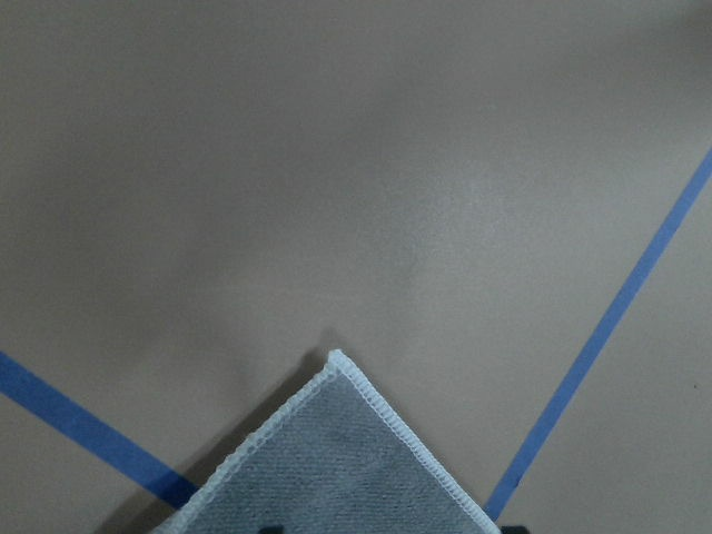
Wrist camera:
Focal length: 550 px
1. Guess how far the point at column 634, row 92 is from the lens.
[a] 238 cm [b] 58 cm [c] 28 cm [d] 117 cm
c
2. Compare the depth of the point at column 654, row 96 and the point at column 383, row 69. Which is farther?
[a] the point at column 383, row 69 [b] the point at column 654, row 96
b
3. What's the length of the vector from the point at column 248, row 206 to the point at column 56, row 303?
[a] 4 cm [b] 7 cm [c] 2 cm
b
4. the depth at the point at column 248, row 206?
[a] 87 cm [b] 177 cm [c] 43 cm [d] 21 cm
d
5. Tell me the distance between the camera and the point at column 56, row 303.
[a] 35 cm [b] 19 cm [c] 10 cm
b
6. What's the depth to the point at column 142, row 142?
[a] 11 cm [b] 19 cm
b
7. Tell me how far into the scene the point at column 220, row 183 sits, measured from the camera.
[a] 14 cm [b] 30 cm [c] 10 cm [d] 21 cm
d
